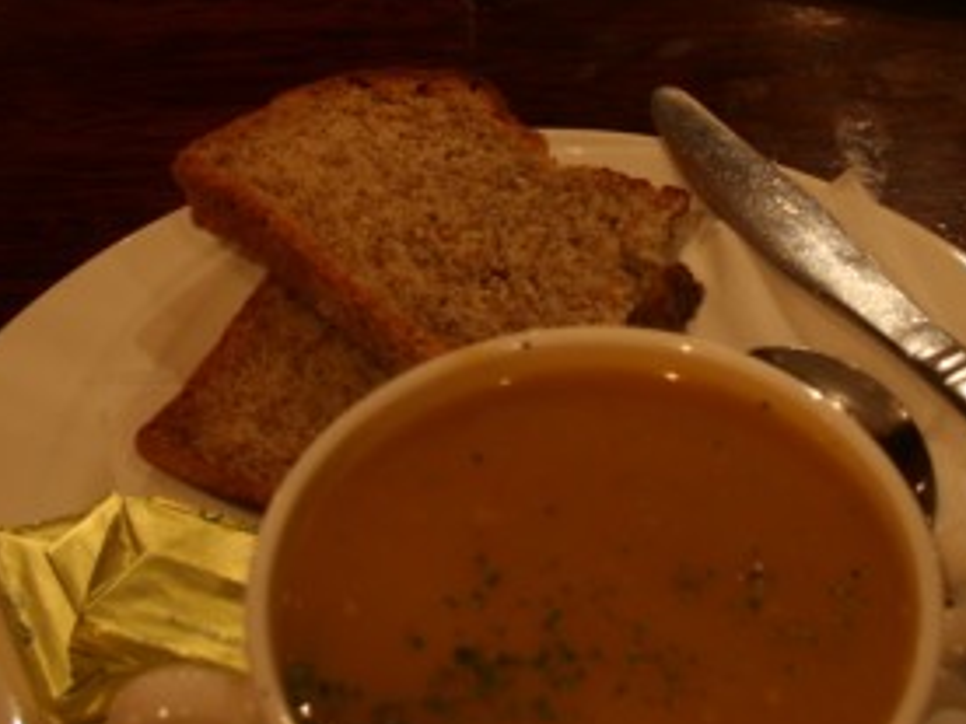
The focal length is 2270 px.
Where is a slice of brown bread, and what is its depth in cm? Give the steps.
Pixel: (397, 257)
Edges: (138, 438), (684, 194)
Apparent size = √((684 − 138)² + (438 − 194)²) = 598 px
Actual size ≈ 12.5 cm
Depth = focal length × actual size ÷ apparent size = 2270 × 12.5 ÷ 598 = 47.4 cm
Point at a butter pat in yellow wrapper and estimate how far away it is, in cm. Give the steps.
Pixel: (120, 596)
Edges: (12, 624), (246, 564)
Apparent size = √((246 − 12)² + (624 − 564)²) = 242 px
Actual size ≈ 4.3 cm
Depth = focal length × actual size ÷ apparent size = 2270 × 4.3 ÷ 242 = 40.3 cm
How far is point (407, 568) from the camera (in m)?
0.371
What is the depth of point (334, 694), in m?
0.357
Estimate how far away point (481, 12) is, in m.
0.564
